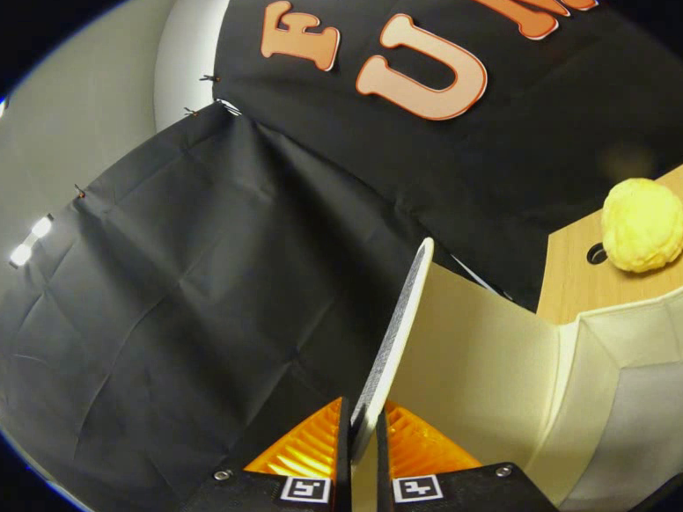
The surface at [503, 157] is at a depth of 618 millimeters.
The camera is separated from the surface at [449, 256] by 902 millimeters.
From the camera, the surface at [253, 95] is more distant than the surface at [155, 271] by 205 millimeters.
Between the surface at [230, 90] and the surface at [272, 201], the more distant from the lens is the surface at [230, 90].
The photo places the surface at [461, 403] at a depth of 159 millimeters.
